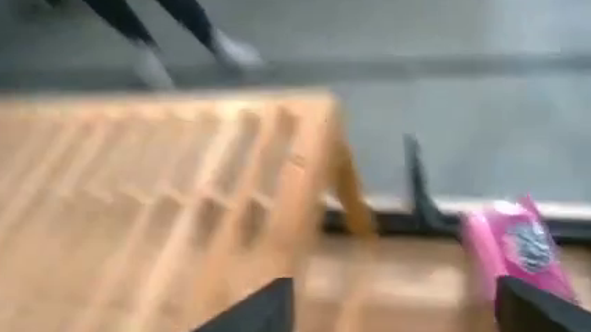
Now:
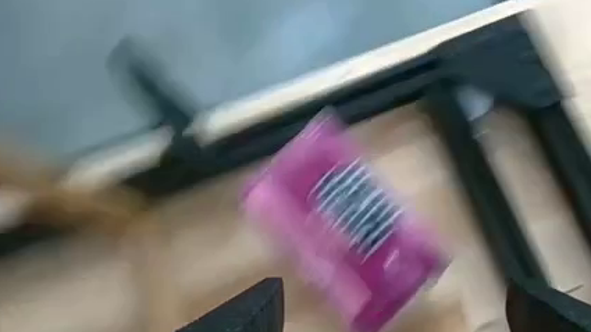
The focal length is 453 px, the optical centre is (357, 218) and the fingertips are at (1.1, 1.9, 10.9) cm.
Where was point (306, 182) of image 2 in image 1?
[505, 229]
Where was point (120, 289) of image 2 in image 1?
[339, 275]
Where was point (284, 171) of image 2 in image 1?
[495, 218]
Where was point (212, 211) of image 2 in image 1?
[413, 256]
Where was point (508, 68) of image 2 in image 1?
out of view
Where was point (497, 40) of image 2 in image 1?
out of view
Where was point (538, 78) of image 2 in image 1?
out of view
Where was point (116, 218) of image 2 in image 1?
[359, 229]
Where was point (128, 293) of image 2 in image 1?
[342, 281]
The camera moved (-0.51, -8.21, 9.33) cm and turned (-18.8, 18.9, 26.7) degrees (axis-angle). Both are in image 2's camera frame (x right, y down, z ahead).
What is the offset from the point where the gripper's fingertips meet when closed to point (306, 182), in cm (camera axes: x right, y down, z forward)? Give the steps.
In image 1: (505, 229)
Lens distortion: small
Without the rotation = (505, 229) rotated by (18.8, -18.9, -26.7) degrees = (313, 48)
Disparity in y = 48 − 182 = -134 px
Pixels from centre = 48 − 218 = -170 px
Depth = (focal length × move down − pixels from centre × move ahead) ÷ disparity = (453 × (-8.21) − (-170) × 9.33) ÷ (-134) = (-3719.13 − (-1586.1)) ÷ (-134) = -2133.03 ÷ (-134) = 15.9 cm
Right of the camera = (x − centre x) × depth ÷ focal length = (306 − 357) × 15.9 ÷ 453 = -1.8 cm
Down from the camera = (y − centre y) × depth ÷ focal length = (182 − 218) × 15.9 ÷ 453 = -1.3 cm
Offset = (right, down, depth) − fingertips = (-1.8, -1.3, 15.9) − (1.1, 1.9, 10.9) = (-2.9, -3.2, 5.0) cm
Between the fingers? no
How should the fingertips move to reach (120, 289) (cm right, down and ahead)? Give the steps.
In image 1: (339, 275)
Lens distortion: small
Without the rotation = (339, 275) rotated by (18.8, -18.9, -26.7) degrees = (180, 167)
Disparity in y = 167 − 289 = -122 px
Pixels from centre = 167 − 218 = -51 px
Depth = (focal length × move down − pixels from centre × move ahead) ÷ disparity = (453 × (-8.21) − (-51) × 9.33) ÷ (-122) = (-3719.13 − (-475.83)) ÷ (-122) = -3243.3 ÷ (-122) = 26.6 cm
Right of the camera ≈ -14.1 cm
Down from the camera ≈ 4.2 cm
Offset = (right, down, depth) − fingertips = (-14.1, 4.2, 26.6) − (1.1, 1.9, 10.9) = (-15.2, 2.3, 15.7) cm
Between the fingers? no
